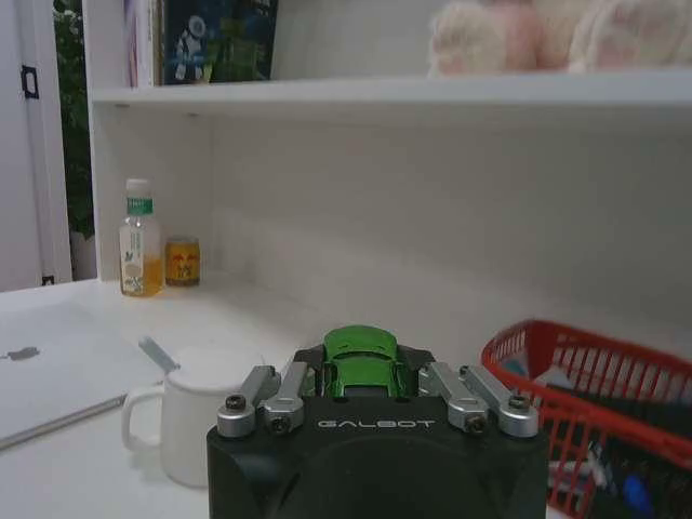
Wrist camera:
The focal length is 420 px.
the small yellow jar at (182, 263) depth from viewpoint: 79.8 cm
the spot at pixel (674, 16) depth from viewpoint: 23.2 cm
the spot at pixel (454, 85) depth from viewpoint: 30.2 cm
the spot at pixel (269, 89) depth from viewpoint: 42.7 cm
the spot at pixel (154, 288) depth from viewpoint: 76.5 cm
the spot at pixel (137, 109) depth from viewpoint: 78.5 cm
